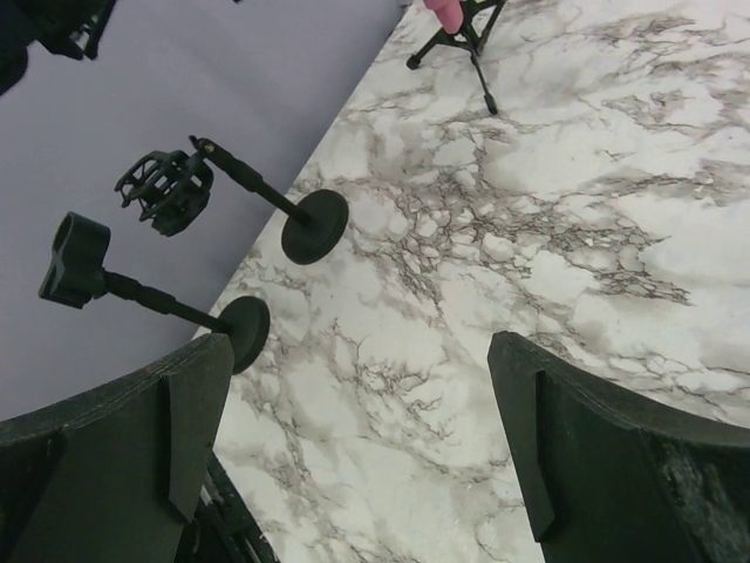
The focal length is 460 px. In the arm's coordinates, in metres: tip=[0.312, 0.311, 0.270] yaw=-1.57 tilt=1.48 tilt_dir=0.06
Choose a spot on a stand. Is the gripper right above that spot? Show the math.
Stand: at (76, 278)
Going straight down, the gripper lands at: (573, 473)
Error right in the picture ~ -0.370 m
Error up in the picture ~ 0.190 m
Picture right, in the arm's axes = (cos(yaw), sin(yaw)) = (cos(-1.57), sin(-1.57)) = (0.001, -1.000)
Picture up, in the arm's axes = (-sin(yaw), cos(yaw)) = (1.000, 0.001)
Move = error right * picture right + error up * picture up = -0.370 * (0.001, -1.000) + 0.190 * (1.000, 0.001) = (0.190, 0.370) m
Goal = tip + move = (0.312, 0.311) + (0.190, 0.370) = (0.502, 0.681) m
Distance to move = sqrt(0.190**2 + 0.370**2) = 0.416 m
Lined up (within 0.02 m)? 0.416 >= 0.02, so no
